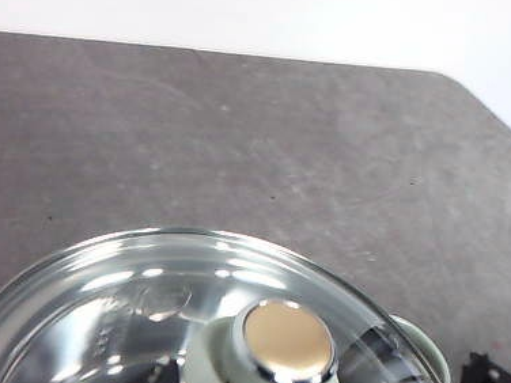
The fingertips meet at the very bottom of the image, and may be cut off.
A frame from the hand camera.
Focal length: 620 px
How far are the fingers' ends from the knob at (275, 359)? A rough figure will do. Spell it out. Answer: eleven centimetres
